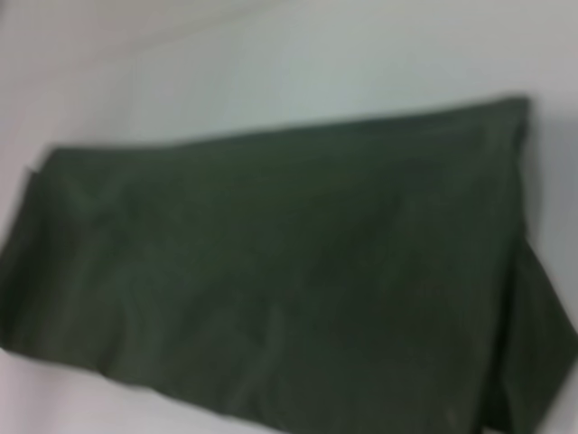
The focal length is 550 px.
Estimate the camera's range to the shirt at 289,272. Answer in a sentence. The image puts the shirt at 289,272 at a depth of 36.8 centimeters.
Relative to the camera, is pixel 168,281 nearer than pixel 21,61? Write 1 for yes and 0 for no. 1
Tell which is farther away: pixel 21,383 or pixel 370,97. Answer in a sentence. For pixel 21,383 versus pixel 370,97, the deeper object is pixel 21,383.
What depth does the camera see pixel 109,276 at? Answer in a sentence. The image puts pixel 109,276 at a depth of 48.2 centimeters.
